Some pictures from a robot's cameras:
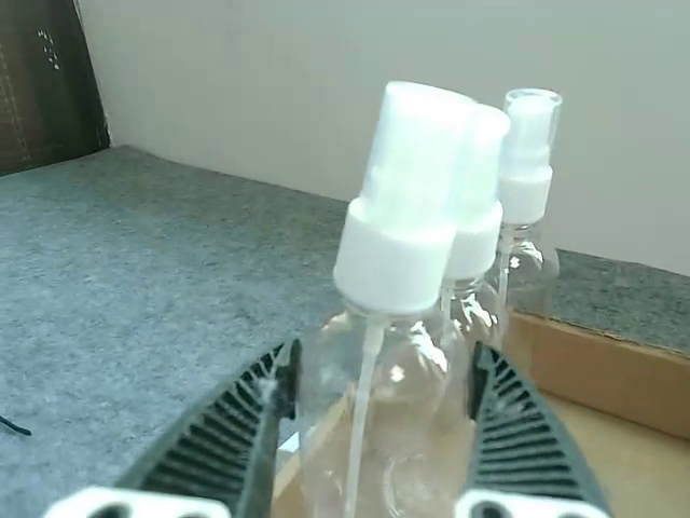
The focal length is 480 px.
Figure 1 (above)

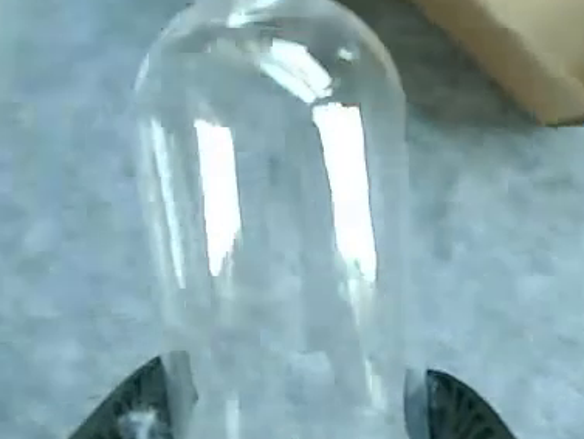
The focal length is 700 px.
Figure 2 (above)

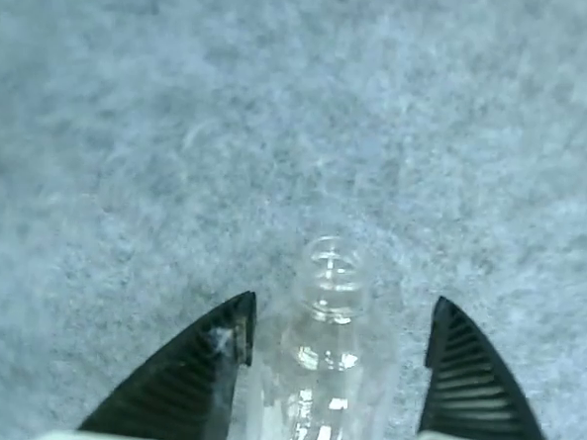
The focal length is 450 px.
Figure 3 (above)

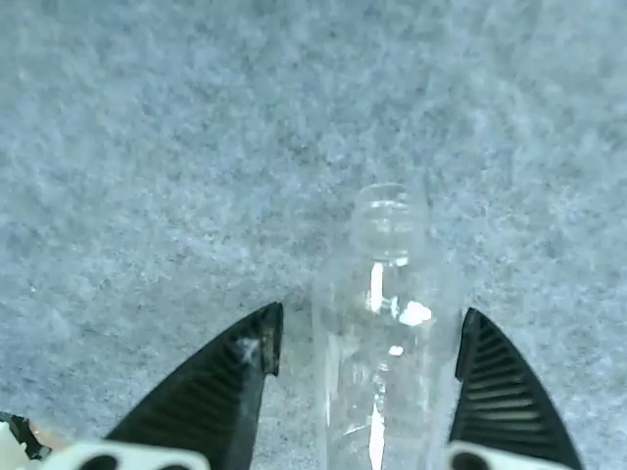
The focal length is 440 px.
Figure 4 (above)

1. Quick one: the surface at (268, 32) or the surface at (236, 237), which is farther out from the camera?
The surface at (236, 237).
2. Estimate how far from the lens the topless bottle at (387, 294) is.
Roughly 133 mm.
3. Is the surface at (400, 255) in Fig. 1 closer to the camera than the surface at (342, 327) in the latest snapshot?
Yes.
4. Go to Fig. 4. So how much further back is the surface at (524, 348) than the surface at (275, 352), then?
Roughly 36 mm.
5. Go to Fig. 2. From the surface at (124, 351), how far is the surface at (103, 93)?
Roughly 72 mm.
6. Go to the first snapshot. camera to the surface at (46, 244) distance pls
Roughly 397 mm.
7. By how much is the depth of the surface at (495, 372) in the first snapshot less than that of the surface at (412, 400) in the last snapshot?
39 mm.
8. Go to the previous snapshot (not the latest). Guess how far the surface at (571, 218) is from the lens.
Roughly 123 mm.
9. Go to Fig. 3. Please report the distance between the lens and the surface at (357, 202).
Roughly 125 mm.
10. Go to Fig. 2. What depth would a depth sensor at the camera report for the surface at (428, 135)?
Roughly 203 mm.
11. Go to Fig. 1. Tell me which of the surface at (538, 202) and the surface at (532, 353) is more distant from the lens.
The surface at (532, 353).
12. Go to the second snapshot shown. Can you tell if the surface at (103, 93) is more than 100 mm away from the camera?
Yes.
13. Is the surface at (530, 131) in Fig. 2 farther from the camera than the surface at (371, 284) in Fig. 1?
Yes.
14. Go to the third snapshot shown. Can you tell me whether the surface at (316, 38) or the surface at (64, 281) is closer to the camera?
The surface at (316, 38).
